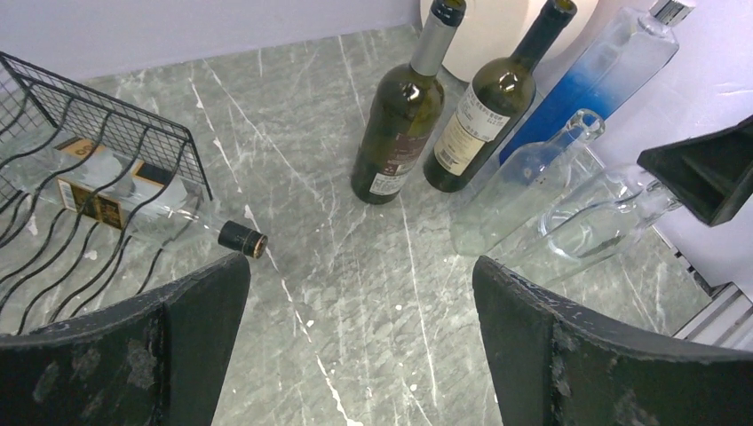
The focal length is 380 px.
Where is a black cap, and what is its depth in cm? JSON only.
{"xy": [239, 239], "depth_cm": 41.5}
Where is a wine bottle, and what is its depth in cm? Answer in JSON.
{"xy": [173, 219], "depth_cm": 44.9}
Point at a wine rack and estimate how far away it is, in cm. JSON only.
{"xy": [45, 99], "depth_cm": 42.6}
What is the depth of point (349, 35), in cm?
70.8
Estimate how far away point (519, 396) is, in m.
0.10
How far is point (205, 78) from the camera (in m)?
0.59
